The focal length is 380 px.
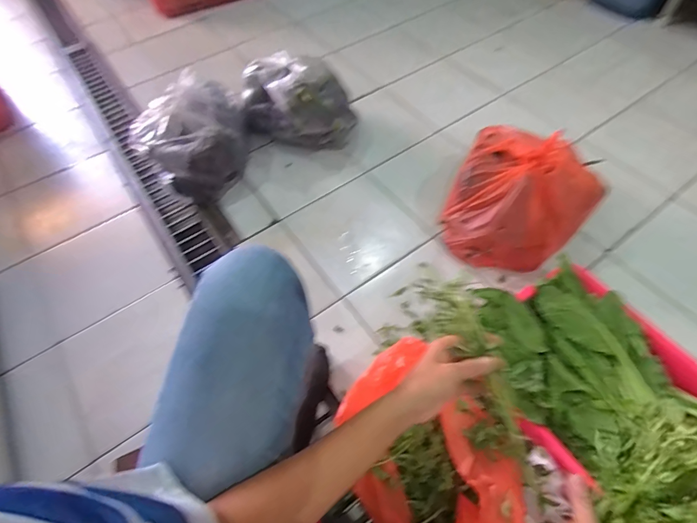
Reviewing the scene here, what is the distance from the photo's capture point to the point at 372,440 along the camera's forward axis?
396mm

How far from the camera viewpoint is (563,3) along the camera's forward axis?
5.603 feet

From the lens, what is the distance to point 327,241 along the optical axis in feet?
3.41

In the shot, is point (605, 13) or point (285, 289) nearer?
point (285, 289)

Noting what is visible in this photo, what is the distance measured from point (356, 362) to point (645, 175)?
974mm

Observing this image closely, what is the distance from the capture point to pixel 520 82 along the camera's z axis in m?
1.43

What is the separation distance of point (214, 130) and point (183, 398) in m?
0.82

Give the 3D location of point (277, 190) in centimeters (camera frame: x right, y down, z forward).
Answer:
(-20.8, -20.8, 111.5)

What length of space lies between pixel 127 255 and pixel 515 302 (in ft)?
3.10

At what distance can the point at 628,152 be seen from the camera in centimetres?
111.5

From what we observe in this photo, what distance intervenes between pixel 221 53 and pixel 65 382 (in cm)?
131.4

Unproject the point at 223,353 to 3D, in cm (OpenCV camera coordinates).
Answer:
(-12.5, 9.3, 38.3)

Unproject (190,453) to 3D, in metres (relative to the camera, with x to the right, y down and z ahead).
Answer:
(-0.156, 0.189, 0.375)

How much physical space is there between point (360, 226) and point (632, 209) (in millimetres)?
751

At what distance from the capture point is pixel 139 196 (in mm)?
1126

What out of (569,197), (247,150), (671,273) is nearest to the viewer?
(569,197)

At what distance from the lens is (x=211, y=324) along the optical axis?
0.38m

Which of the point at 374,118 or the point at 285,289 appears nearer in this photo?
the point at 285,289

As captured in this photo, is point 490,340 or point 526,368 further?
point 526,368

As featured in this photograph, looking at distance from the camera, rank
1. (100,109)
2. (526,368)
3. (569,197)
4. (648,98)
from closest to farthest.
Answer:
(526,368)
(569,197)
(648,98)
(100,109)

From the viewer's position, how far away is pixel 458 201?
934mm

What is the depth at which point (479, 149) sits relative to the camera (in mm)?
916

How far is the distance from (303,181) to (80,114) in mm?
1106
